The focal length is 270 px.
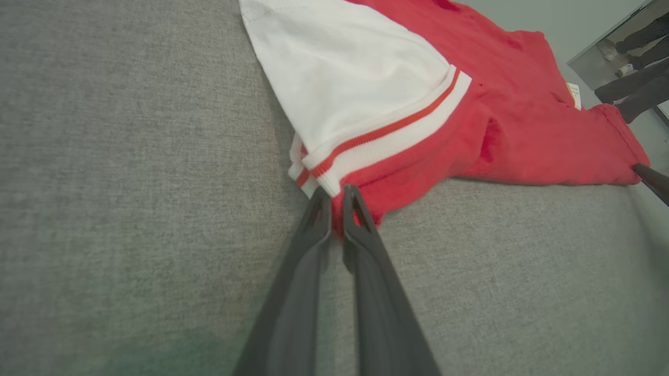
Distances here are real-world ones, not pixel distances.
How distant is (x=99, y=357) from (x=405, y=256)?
11.6 centimetres

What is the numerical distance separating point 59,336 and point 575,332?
0.25m

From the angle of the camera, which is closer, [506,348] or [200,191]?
[200,191]

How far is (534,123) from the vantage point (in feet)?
0.77

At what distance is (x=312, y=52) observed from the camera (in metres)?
0.14

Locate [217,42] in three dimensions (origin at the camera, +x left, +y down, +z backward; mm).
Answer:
(61, -76, -134)

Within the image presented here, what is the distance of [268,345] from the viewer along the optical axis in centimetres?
5.4

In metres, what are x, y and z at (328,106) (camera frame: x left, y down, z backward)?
(0.003, -0.036, -0.116)

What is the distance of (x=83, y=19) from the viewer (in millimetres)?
110

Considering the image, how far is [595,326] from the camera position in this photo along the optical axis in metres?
0.18

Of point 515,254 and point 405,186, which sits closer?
point 405,186

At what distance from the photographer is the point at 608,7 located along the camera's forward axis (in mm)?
764

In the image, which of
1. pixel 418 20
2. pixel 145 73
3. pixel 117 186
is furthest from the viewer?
pixel 418 20

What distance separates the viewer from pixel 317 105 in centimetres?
11.9

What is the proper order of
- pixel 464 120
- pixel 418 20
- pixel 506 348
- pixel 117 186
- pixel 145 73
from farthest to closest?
pixel 418 20, pixel 464 120, pixel 506 348, pixel 145 73, pixel 117 186

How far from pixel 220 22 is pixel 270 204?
4.34 inches

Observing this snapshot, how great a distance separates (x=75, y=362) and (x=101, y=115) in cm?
8.3

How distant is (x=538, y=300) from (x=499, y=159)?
86mm

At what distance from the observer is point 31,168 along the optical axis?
8.1 cm

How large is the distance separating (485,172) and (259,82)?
14.4cm

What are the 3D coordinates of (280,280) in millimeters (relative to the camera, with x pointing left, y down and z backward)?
(13, 23, -66)

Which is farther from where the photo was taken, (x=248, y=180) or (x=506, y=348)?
(x=506, y=348)

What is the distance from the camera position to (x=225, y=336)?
0.09 m
